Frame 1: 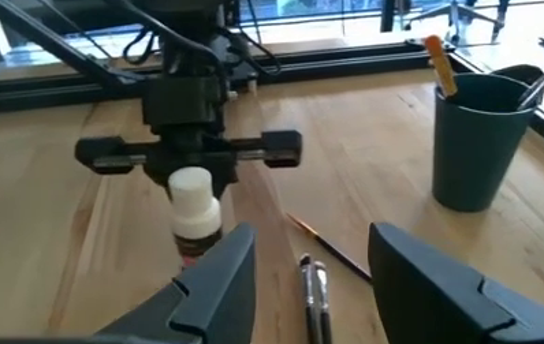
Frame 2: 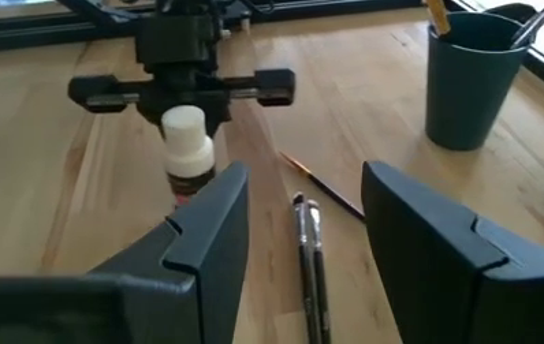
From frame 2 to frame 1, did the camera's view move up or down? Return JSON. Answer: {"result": "up"}
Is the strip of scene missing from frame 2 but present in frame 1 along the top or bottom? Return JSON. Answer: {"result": "top"}
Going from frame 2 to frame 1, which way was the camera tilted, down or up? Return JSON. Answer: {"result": "up"}
